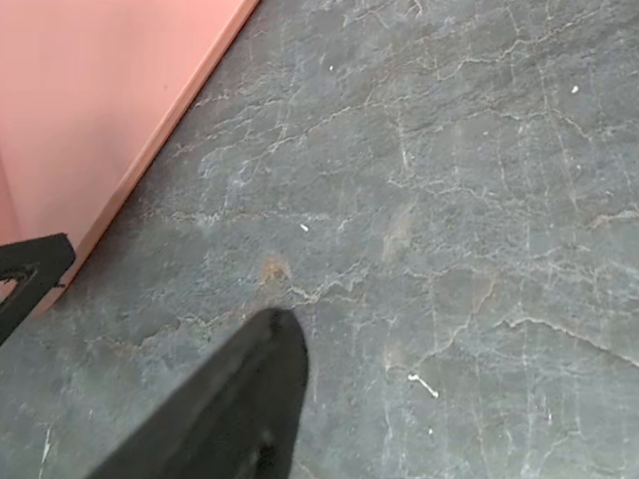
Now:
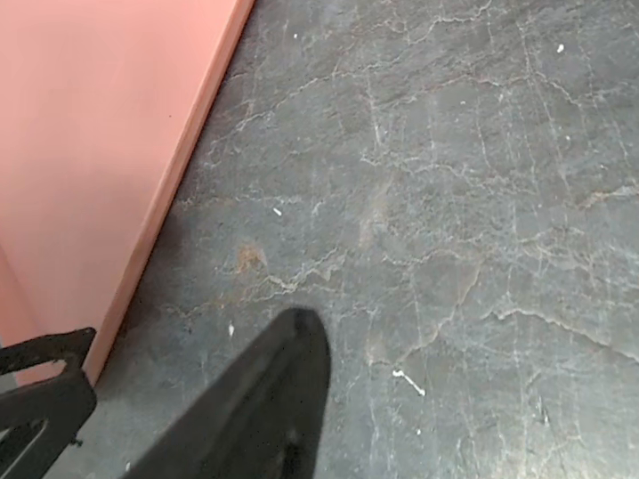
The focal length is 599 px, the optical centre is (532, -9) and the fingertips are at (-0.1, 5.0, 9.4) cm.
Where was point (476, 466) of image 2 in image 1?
[483, 461]
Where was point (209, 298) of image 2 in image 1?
[231, 308]
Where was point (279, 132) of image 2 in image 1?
[310, 154]
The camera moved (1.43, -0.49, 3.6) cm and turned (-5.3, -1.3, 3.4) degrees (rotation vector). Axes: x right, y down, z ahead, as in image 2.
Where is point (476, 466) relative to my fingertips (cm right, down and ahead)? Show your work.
Same point in image 1: (483, 461)
Lens distortion: small
Corrected for the turn = (483, 461) rotated by (5.3, 1.3, -3.4) degrees = (524, 378)
Shift in y = 378 - 466 = -88 px
Pixels from centre = 378 - (-9) = 387 px
Depth = (focal length * move down - pixels from centre * move ahead) / shift = (599 * (-0.49) - 387 * 3.6) / (-88) = (-293.51 - 1393.2) / (-88) = -1686.71 / (-88) = 19.2 cm
Right of the camera: about -1.8 cm
Down from the camera: about 14.3 cm
From the fingertips = (right, down, depth) - fingertips = (-1.8, 14.3, 19.2) - (-0.1, 5.0, 9.4) = (-1.7, 9.3, 9.8) cm
Between the fingers? no
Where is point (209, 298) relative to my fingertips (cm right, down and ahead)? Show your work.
Same point in image 1: (231, 308)
Lens distortion: small
Corrected for the turn = (231, 308) rotated by (5.3, 1.3, -3.4) degrees = (277, 253)
Shift in x = 277 - 209 = 68 px
Pixels from centre = 277 - 532 = -255 px
Depth = (focal length * move right - pixels from centre * move ahead) / shift = (599 * 1.43 - (-255) * 3.6) / 68 = (856.57 - (-918)) / 68 = 1774.57 / 68 = 26.1 cm
Right of the camera: about -14.1 cm
Down from the camera: about 12.6 cm
From the fingertips = (right, down, depth) - fingertips = (-14.1, 12.6, 26.1) - (-0.1, 5.0, 9.4) = (-14.0, 7.6, 16.7) cm
Between the fingers? no
